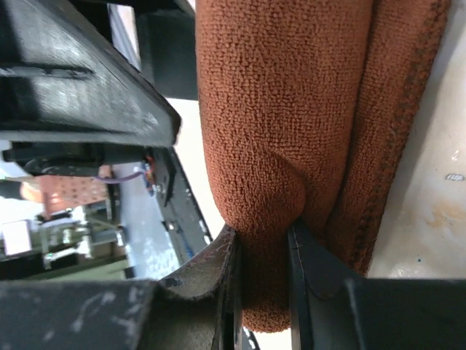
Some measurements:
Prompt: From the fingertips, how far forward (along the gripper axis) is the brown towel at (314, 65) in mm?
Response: about 7 mm

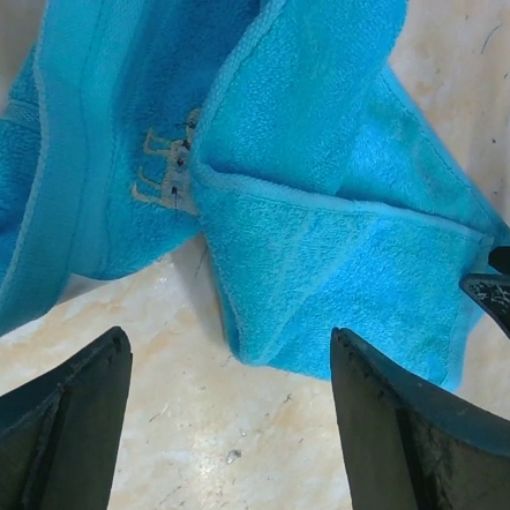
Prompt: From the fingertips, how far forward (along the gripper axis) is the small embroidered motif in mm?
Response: about 58 mm

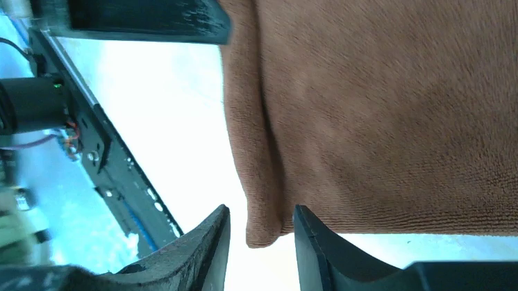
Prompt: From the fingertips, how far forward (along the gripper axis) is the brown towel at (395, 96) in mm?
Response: about 27 mm

